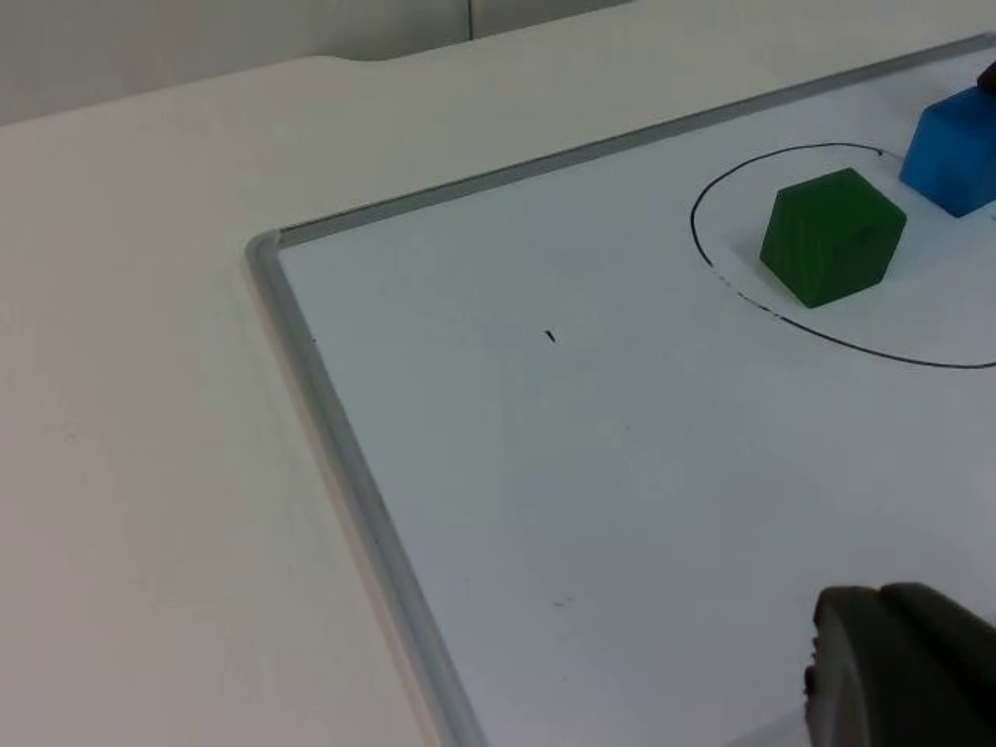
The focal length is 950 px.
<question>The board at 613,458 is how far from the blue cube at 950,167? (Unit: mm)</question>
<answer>292</answer>
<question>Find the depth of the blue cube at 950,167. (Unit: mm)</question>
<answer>578</answer>
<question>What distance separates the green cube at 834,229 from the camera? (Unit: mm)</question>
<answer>502</answer>
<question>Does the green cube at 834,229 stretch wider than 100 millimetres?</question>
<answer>no</answer>
